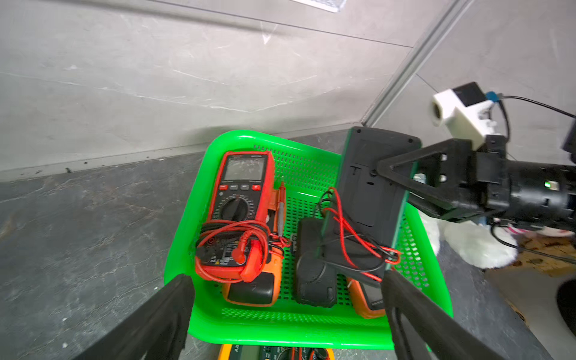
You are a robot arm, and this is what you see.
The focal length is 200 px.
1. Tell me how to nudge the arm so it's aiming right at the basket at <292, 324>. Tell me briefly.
Jog 0.6 cm to the right and 14.9 cm down.
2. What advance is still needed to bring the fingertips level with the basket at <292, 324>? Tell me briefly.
6.3 cm from the fingertips.
